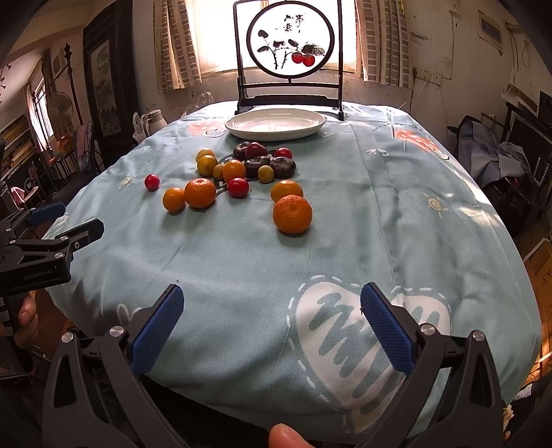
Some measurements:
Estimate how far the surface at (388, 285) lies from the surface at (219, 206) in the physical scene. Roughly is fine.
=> 23 cm
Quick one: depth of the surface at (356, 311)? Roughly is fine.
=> 16 cm
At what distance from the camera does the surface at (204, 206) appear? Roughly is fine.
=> 28 cm
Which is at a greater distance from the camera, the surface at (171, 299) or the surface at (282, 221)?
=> the surface at (282, 221)
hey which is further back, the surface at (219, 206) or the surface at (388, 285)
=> the surface at (219, 206)
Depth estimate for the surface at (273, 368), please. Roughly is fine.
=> 13 cm
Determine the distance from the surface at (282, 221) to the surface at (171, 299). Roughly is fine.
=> 16 cm
